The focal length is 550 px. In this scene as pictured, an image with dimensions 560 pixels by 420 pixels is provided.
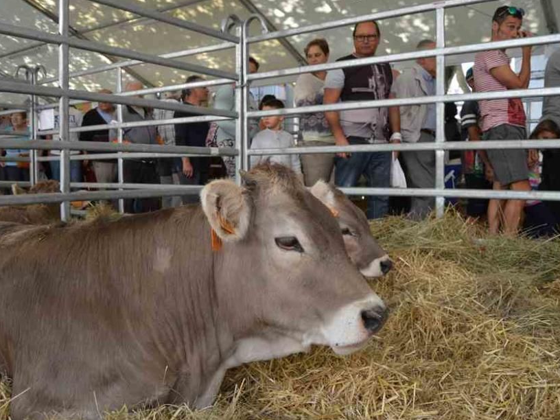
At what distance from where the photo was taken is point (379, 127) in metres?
5.85

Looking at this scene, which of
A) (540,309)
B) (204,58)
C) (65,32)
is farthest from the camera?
(204,58)

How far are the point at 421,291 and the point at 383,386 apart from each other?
1.09m

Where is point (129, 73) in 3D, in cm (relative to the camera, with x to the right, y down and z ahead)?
(-330, -298, 1192)

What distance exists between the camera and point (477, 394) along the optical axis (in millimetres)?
2503

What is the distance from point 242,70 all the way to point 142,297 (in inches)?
130

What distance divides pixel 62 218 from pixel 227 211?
2.96m

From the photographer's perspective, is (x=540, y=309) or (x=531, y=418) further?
(x=540, y=309)

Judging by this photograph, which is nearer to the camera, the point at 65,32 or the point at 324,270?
the point at 324,270

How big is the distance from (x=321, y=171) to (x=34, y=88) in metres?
3.27

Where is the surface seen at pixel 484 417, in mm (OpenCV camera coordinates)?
(853, 868, 2315)

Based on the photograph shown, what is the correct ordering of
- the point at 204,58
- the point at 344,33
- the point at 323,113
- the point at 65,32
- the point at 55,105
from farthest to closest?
the point at 204,58, the point at 344,33, the point at 55,105, the point at 323,113, the point at 65,32

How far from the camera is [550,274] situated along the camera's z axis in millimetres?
3833

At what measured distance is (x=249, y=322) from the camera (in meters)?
2.56

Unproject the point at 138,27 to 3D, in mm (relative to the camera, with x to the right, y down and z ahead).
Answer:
(-2754, -3541, 10568)

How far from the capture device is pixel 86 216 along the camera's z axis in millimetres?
6604

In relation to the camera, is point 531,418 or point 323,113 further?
point 323,113

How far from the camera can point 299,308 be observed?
2430mm

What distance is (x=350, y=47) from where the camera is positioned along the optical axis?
32.6 feet

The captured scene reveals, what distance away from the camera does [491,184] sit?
266 inches

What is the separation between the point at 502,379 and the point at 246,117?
350 cm

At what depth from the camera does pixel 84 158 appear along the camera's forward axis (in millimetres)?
7159

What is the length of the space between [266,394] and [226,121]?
13.8 ft
